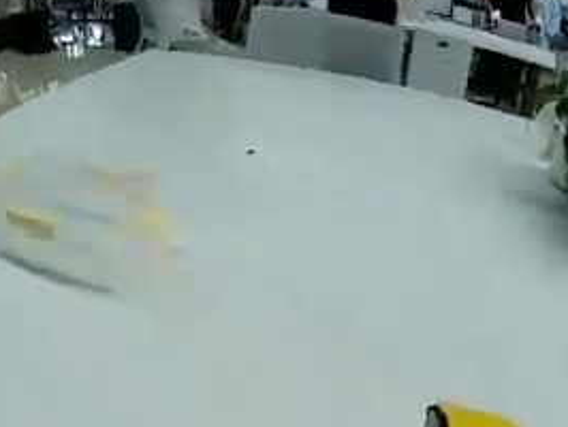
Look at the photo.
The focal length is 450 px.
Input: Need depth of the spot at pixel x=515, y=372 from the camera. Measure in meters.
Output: About 0.374 meters
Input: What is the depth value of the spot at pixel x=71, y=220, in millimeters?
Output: About 476 millimeters
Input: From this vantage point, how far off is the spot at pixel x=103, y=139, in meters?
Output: About 0.673 meters
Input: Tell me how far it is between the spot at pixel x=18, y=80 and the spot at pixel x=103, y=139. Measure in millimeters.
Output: About 3371 millimeters
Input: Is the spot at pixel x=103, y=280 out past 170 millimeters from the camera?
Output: Yes
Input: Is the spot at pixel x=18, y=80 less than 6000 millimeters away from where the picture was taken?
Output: Yes
